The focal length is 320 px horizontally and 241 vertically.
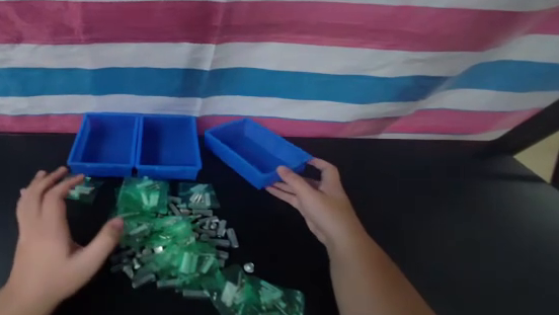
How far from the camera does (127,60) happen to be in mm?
378

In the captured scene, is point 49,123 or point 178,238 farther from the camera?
point 49,123

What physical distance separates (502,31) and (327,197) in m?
0.37

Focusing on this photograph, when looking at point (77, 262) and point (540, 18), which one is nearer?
point (77, 262)

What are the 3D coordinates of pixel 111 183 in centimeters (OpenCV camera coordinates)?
(-24.2, 6.0, 44.4)

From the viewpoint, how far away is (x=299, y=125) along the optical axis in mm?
668

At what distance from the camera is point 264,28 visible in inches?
16.09

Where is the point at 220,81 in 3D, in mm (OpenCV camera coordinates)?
(-82, -149, 474)

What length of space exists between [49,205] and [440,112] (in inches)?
28.58

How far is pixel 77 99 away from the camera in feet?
1.42

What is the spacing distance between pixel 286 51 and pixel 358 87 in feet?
0.46

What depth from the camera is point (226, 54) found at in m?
0.43

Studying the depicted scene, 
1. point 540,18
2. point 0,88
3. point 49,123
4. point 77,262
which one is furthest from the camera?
point 540,18

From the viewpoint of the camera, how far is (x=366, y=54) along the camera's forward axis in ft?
1.60

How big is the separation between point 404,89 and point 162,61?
0.39m

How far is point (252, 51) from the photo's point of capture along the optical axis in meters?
0.44

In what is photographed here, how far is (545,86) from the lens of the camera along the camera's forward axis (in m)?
0.76

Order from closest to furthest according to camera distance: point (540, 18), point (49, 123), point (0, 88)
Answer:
point (0, 88)
point (49, 123)
point (540, 18)

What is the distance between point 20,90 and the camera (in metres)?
0.37

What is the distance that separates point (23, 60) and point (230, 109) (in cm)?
34.1

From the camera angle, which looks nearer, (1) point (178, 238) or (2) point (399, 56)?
(1) point (178, 238)

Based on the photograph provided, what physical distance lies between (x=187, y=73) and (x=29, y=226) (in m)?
0.33

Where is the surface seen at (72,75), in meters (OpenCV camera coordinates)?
(-0.288, -0.151, 0.380)
